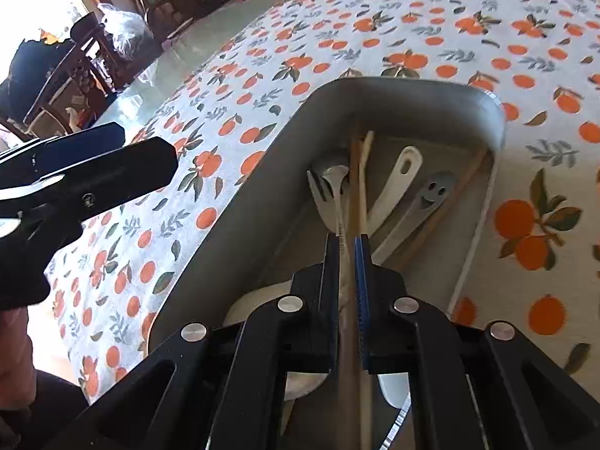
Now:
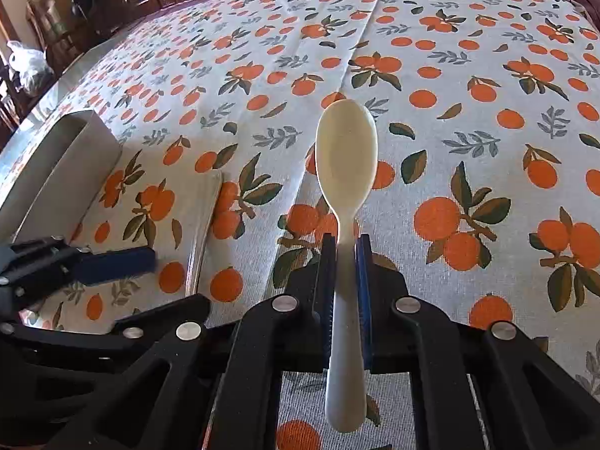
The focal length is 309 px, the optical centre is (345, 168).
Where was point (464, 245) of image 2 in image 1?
out of view
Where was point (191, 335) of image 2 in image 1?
on the gripper
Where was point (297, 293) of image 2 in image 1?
on the gripper
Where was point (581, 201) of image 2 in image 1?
out of view
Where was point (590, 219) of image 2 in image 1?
out of view
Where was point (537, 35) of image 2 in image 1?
out of view
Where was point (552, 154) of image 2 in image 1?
out of view
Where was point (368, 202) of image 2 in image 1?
out of view
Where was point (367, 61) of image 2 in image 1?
out of view
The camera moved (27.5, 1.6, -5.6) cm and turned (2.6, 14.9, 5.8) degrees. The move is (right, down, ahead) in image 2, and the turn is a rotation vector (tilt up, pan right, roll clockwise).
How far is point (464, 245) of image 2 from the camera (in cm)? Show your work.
Match in image 1: out of view, so can't triangulate
Estimated depth ≈ 14.4 cm
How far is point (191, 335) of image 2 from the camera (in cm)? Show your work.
Match in image 1: it moves with the camera, so can't triangulate
Estimated depth ≈ 6.2 cm
